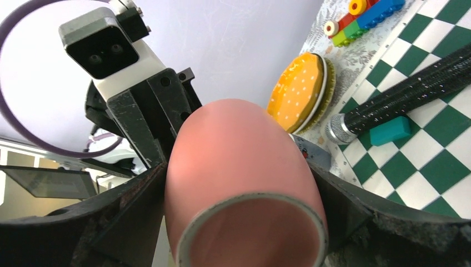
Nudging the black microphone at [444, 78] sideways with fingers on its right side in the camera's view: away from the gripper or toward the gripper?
toward the gripper
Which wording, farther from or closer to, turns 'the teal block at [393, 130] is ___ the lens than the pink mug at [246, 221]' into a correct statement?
farther from
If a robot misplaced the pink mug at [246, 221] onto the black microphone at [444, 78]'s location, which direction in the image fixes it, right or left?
left
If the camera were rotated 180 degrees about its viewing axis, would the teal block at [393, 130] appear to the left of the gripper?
yes
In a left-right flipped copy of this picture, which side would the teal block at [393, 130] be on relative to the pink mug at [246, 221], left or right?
left
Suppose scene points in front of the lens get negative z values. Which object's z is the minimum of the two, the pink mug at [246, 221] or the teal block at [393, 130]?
the teal block
